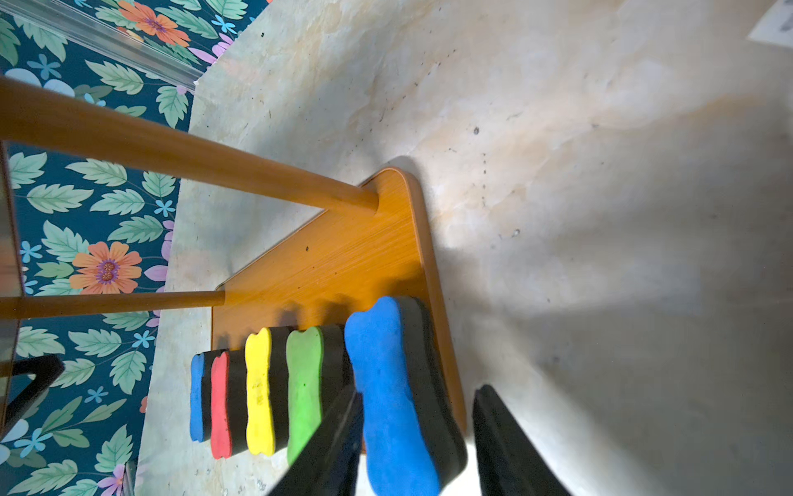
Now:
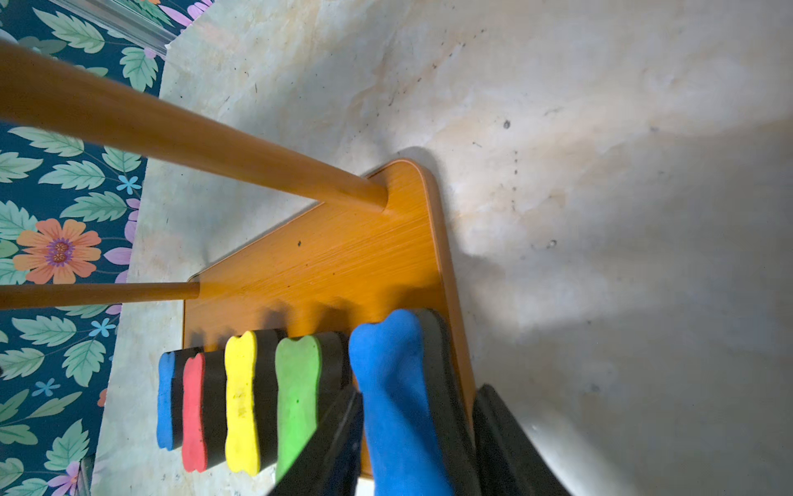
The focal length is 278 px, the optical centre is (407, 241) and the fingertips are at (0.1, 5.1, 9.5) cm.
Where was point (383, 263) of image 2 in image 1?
[376, 261]
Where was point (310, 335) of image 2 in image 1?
[314, 326]
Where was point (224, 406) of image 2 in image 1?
[245, 397]
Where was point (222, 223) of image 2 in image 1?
[243, 237]
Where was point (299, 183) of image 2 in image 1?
[298, 192]
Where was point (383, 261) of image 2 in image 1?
[376, 258]
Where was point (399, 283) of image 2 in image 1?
[389, 277]
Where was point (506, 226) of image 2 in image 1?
[478, 220]
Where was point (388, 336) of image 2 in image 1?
[375, 320]
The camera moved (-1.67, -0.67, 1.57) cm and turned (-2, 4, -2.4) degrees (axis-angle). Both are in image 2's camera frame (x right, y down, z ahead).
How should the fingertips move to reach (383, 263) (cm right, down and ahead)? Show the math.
In image 1: (376, 261)
Lens distortion: small
With the camera's turn undone = (376, 261) rotated by (2, -4, 2.4) degrees = (356, 250)
Disparity in x = 356 − 383 = -27 px
Pixels from centre = 356 − 407 = -51 px
Depth = (focal length × move right − pixels from centre × move ahead) ÷ disparity = (278 × (-1.67) − (-51) × 1.57) ÷ (-27) = (-464.26 − (-80.07)) ÷ (-27) = -384.19 ÷ (-27) = 14.2 cm
Right of the camera = (x − centre x) × depth ÷ focal length = (383 − 407) × 14.2 ÷ 278 = -1.2 cm
Down from the camera = (y − centre y) × depth ÷ focal length = (263 − 241) × 14.2 ÷ 278 = 1.1 cm
From the fingertips = (right, down, depth) − fingertips = (-1.2, 1.1, 14.2) − (0.1, 5.1, 9.5) = (-1.3, -4.0, 4.7) cm
Between the fingers? no
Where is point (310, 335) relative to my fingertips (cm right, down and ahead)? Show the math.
In image 1: (314, 326)
Lens distortion: small
With the camera's turn undone = (314, 326) rotated by (2, -4, 2.4) degrees = (290, 313)
Disparity in y = 313 − 335 = -22 px
Pixels from centre = 313 − 241 = 72 px
Depth = (focal length × move down − pixels from centre × move ahead) ÷ disparity = (278 × (-0.67) − 72 × 1.57) ÷ (-22) = (-186.26 − 113.04) ÷ (-22) = -299.3 ÷ (-22) = 13.6 cm
Right of the camera ≈ -4.8 cm
Down from the camera ≈ 4.3 cm
From the fingertips = (right, down, depth) − fingertips = (-4.8, 4.3, 13.6) − (0.1, 5.1, 9.5) = (-4.9, -0.8, 4.1) cm
Between the fingers? no
